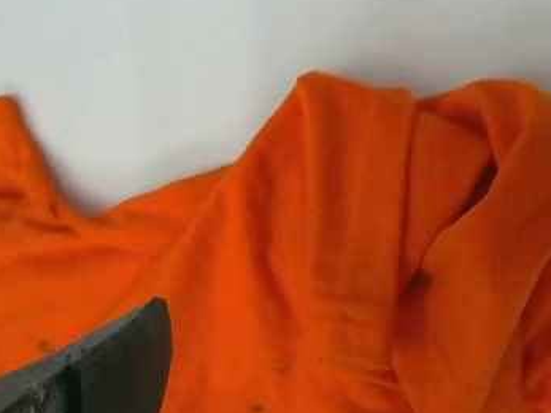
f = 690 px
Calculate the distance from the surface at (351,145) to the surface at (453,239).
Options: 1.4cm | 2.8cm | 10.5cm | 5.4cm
5.4cm
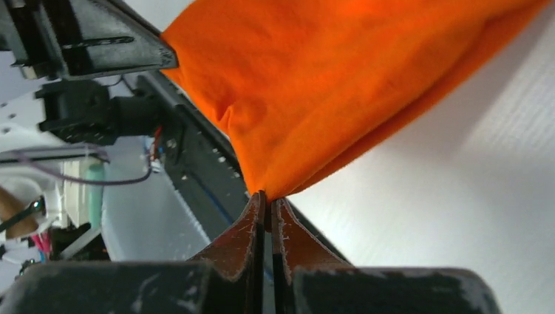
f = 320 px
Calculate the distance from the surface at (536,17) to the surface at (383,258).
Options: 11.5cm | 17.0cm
17.0cm
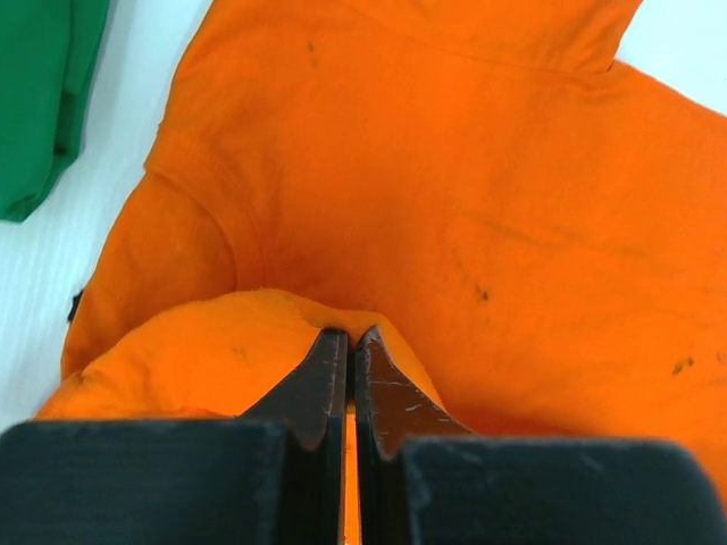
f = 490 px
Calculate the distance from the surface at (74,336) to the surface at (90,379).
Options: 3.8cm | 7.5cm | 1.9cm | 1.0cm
3.8cm
